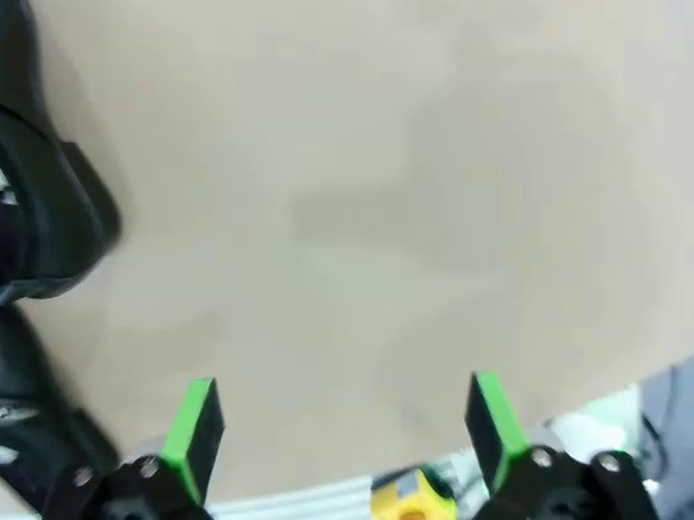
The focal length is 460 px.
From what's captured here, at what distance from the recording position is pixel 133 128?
0.259 meters

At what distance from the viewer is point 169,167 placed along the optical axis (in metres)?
0.268

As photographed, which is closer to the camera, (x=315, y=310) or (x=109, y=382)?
(x=315, y=310)

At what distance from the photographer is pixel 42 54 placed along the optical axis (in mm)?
241

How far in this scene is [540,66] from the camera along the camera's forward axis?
23.6cm

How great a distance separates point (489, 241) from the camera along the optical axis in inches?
10.88

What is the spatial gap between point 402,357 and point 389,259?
72 mm

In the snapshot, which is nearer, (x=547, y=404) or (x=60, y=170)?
(x=60, y=170)

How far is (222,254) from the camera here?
0.287m

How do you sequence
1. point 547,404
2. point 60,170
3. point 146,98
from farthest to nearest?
point 547,404, point 146,98, point 60,170

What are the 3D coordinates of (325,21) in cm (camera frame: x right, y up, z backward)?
(-1.1, 13.2, -23.4)

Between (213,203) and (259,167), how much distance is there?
37 millimetres

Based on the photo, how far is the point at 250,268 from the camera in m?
0.290

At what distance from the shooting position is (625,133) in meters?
0.246

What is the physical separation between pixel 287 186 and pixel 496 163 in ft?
0.407

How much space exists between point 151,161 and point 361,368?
196mm

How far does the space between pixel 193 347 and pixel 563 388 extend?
0.274 metres

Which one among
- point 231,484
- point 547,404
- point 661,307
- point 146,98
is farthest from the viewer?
point 231,484

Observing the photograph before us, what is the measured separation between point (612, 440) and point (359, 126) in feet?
1.554

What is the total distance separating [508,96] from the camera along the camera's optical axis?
0.244 m

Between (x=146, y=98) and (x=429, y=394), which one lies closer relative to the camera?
(x=146, y=98)

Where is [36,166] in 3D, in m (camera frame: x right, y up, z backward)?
(-0.163, 0.049, -0.202)

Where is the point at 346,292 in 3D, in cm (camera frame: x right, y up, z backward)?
(0.0, -2.1, -29.3)
